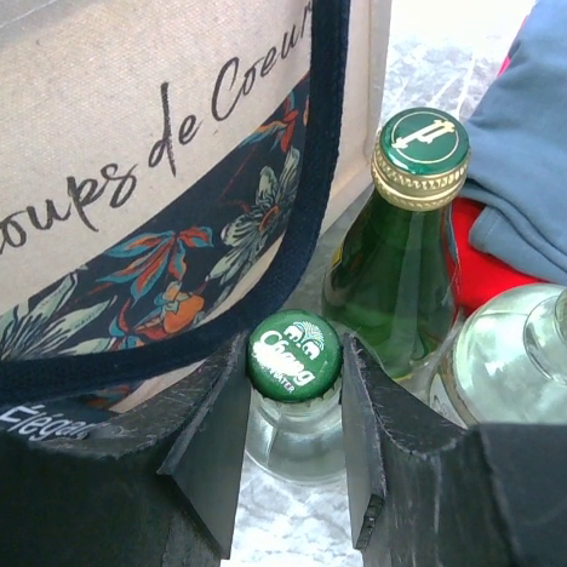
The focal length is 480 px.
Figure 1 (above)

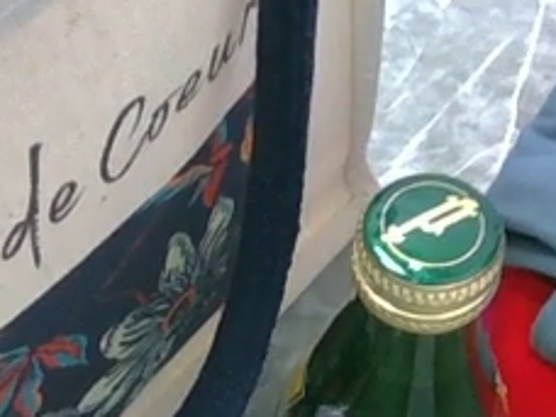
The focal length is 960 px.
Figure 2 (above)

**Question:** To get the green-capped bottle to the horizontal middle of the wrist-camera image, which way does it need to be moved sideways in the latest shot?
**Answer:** Left.

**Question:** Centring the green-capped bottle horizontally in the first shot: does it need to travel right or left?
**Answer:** Left.

